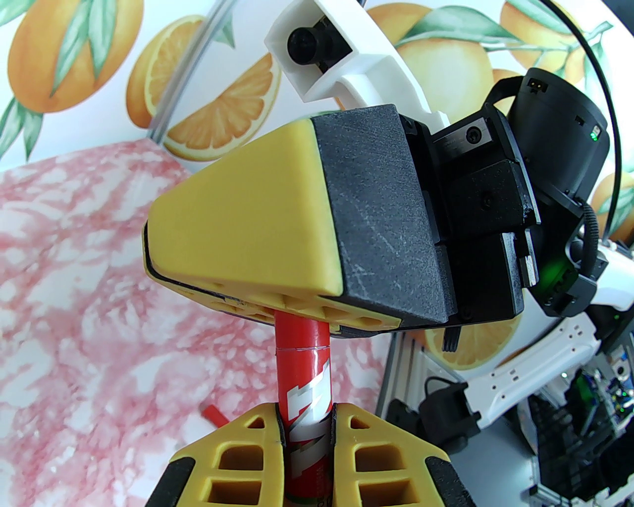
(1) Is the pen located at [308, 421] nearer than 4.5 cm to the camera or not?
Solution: No.
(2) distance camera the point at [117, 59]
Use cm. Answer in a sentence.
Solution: From the lens, the point at [117, 59] is about 44.6 cm away.
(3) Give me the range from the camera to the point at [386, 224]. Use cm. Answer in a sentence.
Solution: The camera is separated from the point at [386, 224] by 6.9 cm.
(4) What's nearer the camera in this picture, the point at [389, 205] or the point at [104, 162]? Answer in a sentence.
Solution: Of the point at [389, 205] and the point at [104, 162], the one in front from the camera's view is the point at [389, 205].
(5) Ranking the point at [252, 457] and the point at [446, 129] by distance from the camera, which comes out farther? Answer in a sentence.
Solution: Of the point at [252, 457] and the point at [446, 129], the camera is farther from the point at [446, 129].
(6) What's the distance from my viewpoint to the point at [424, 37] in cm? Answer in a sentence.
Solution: The distance from the camera to the point at [424, 37] is 47.7 cm.
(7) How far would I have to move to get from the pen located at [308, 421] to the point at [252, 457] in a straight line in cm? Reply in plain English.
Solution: Straight-line distance, the pen located at [308, 421] to the point at [252, 457]: 1.7 cm.
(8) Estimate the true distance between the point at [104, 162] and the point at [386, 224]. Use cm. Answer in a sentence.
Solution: As the crow flies, the point at [104, 162] to the point at [386, 224] is 62.7 cm.
